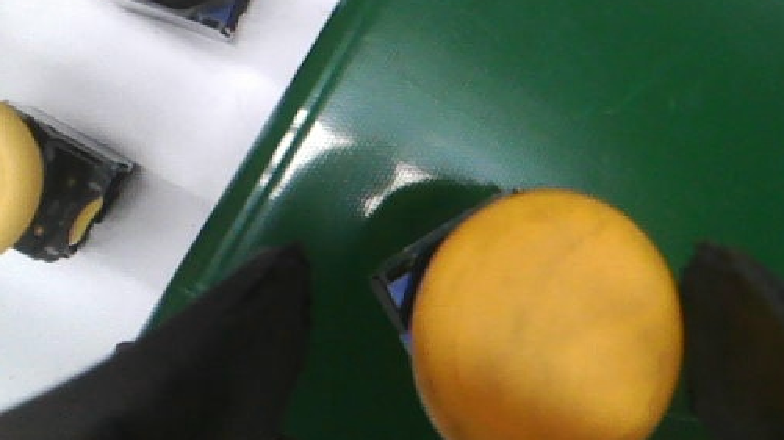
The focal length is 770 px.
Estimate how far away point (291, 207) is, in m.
0.169
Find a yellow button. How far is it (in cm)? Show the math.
Pixel: (548, 318)
Endpoints: (412, 337), (681, 337)
Size in the image = 681 - 412 = 269 px
Actual size ≈ 3.9 cm
Depth = focal length · actual size / size in the image = 770 · 3.9 / 269 = 11.2 cm
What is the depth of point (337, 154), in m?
0.172
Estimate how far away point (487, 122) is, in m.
0.180
